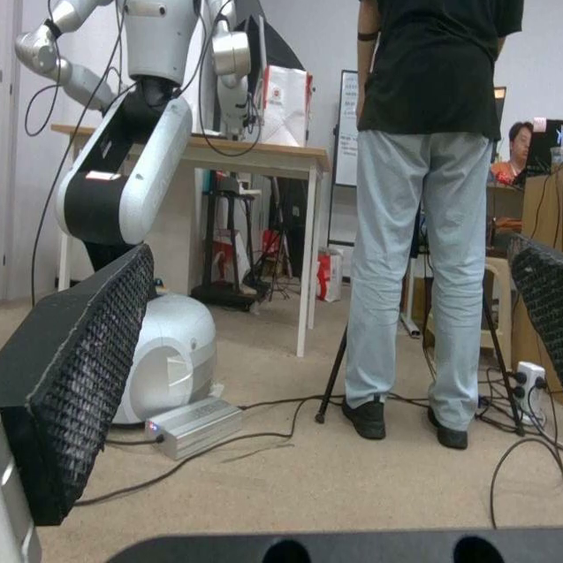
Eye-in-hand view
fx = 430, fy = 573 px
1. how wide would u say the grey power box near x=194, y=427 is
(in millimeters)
Approx. 115mm
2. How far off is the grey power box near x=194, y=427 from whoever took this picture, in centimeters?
Approx. 103.8cm
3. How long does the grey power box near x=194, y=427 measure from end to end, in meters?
Approx. 0.219m
